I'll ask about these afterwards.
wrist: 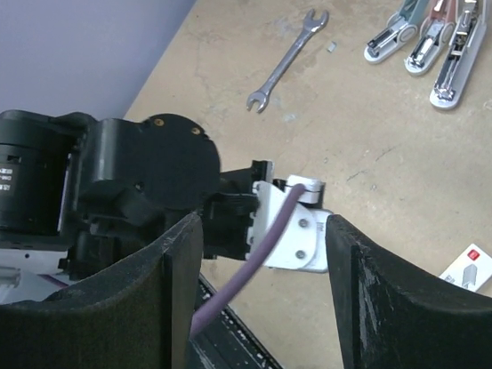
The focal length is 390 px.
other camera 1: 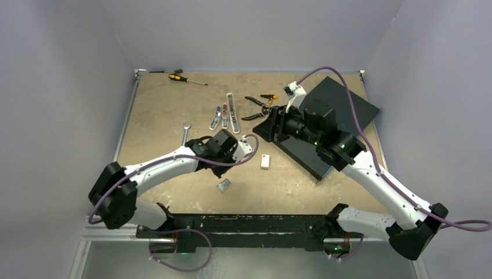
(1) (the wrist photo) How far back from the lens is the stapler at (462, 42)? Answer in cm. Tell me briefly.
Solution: It's roughly 38.8 centimeters from the lens.
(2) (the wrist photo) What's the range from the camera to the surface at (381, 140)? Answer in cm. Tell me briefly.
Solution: It's roughly 44.3 centimeters from the lens.
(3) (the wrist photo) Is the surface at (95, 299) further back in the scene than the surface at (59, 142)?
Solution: Nope.
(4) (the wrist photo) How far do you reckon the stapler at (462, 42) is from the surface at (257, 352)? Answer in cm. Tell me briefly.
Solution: Best guess: 41.8 centimeters.
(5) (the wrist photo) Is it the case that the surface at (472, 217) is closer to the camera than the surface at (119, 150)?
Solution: Nope.
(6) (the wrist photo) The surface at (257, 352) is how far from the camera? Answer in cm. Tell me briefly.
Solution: It's about 46.5 centimeters away.
